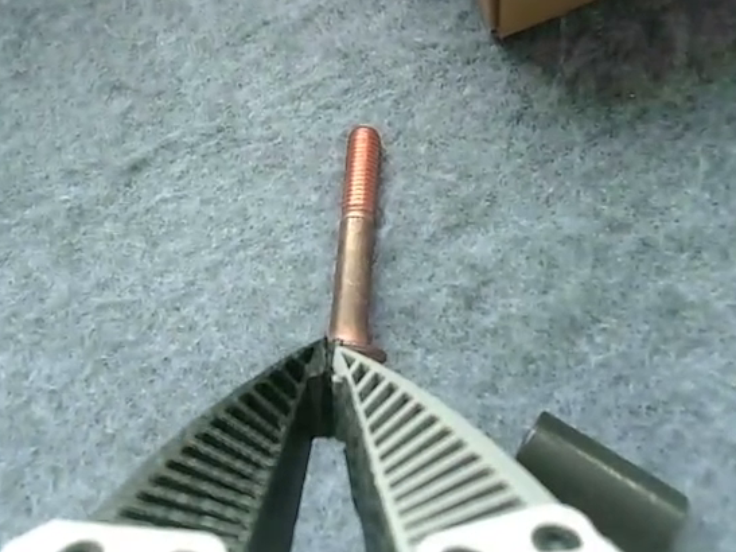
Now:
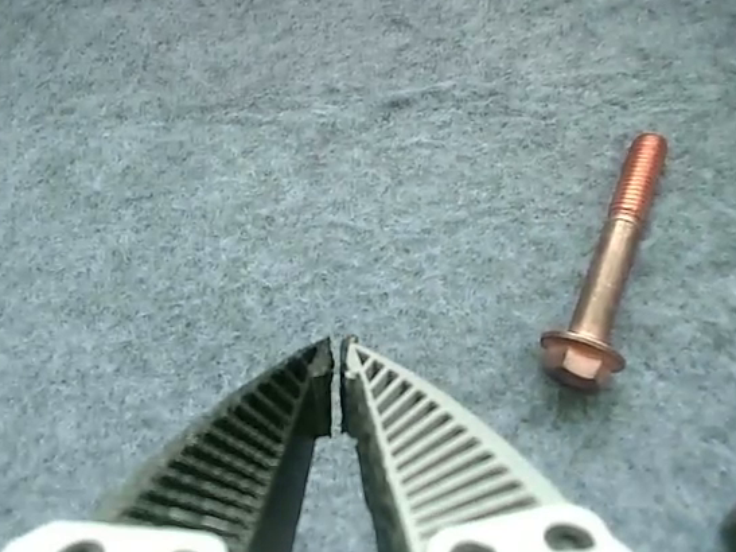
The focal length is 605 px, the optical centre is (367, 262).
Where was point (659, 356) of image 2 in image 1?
[422, 331]
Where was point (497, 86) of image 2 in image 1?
[222, 122]
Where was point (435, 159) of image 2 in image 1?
[182, 210]
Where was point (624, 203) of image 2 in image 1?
[351, 200]
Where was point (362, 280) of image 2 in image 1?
[141, 352]
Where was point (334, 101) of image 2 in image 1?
[75, 183]
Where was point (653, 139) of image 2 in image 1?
[362, 132]
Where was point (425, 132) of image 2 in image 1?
[167, 187]
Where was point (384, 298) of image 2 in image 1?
[166, 363]
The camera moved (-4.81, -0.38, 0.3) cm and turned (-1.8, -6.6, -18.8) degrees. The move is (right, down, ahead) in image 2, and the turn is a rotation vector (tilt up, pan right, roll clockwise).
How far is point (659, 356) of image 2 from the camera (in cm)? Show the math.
Match in image 1: (422, 331)
Lens distortion: small
Without the rotation = (422, 331) rotated by (1.8, 6.6, 18.8) degrees = (469, 339)
Shift in x = 469 - 659 = -190 px
Pixels from centre = 469 - 367 = 102 px
Depth = (focal length * move right - pixels from centre * move ahead) / shift = (605 * (-4.81) - 102 * 0.3) / (-190) = (-2910.05 - 30.6) / (-190) = -2940.65 / (-190) = 15.5 cm
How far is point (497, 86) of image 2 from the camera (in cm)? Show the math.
Match in image 1: (222, 122)
Lens distortion: small
Without the rotation = (222, 122) rotated by (1.8, 6.6, 18.8) degrees = (347, 77)
Shift in x = 347 - 497 = -150 px
Pixels from centre = 347 - 367 = -20 px
Depth = (focal length * move right - pixels from centre * move ahead) / shift = (605 * (-4.81) - (-20) * 0.3) / (-150) = (-2910.05 - (-6)) / (-150) = -2904.05 / (-150) = 19.4 cm
